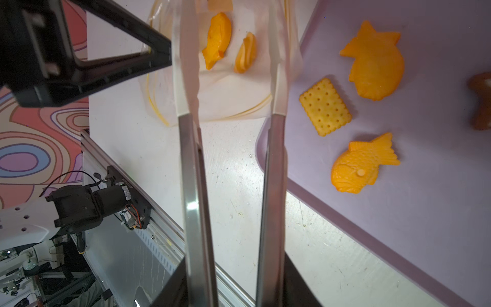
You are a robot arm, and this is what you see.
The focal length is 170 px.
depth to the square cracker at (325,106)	178 mm.
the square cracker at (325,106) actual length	49 mm.
